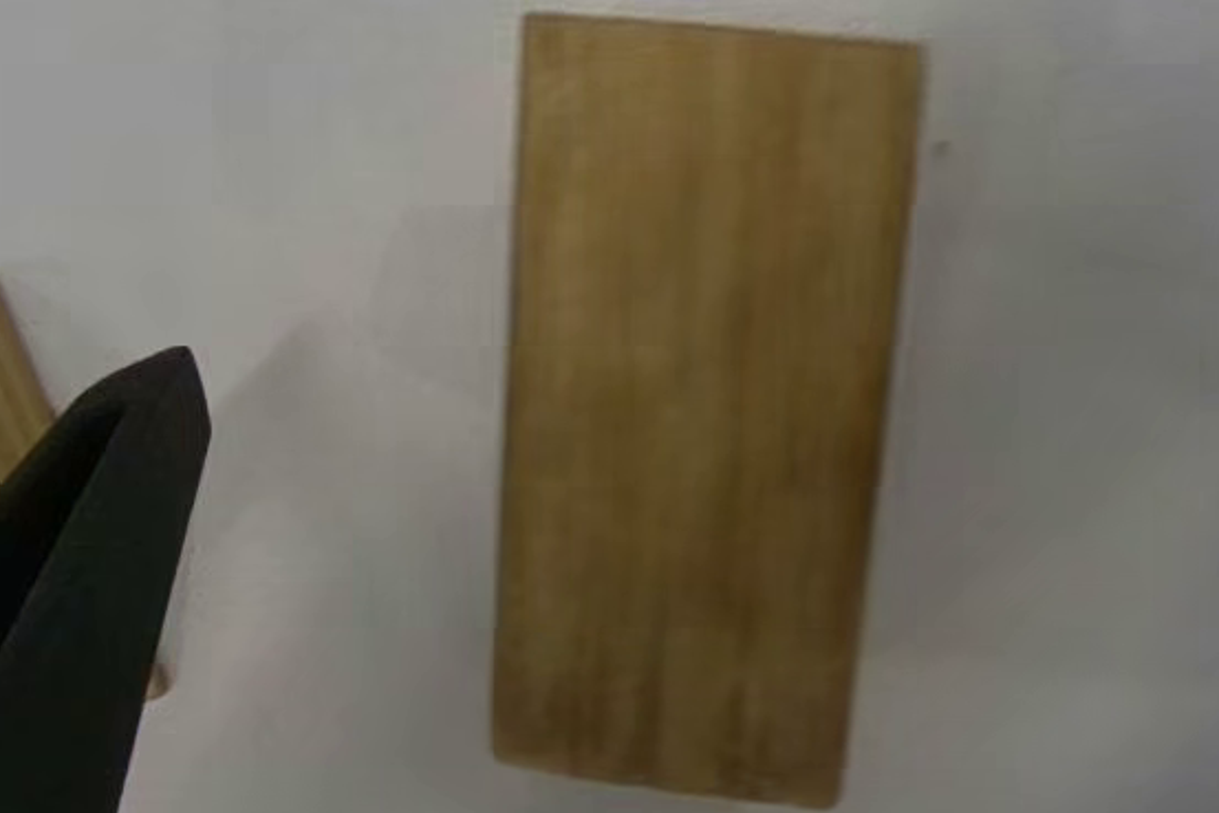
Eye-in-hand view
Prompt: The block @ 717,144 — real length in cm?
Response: 5.8 cm.

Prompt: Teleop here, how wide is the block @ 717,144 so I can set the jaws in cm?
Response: 2.8 cm.

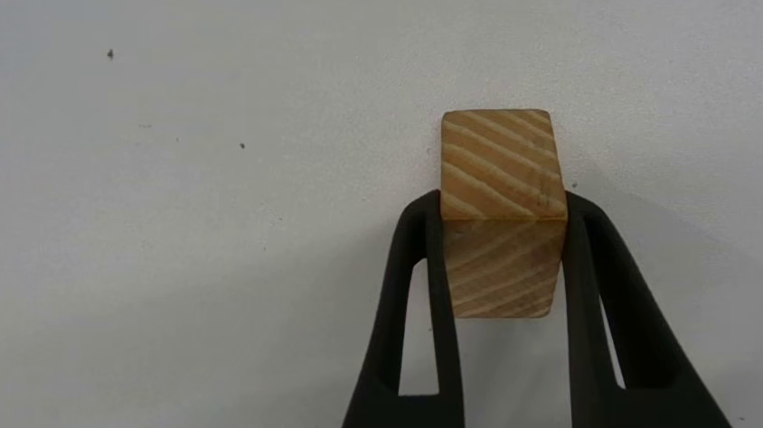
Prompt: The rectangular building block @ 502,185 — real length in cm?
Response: 4.8 cm.

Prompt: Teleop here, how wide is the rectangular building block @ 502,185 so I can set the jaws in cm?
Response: 2.4 cm.

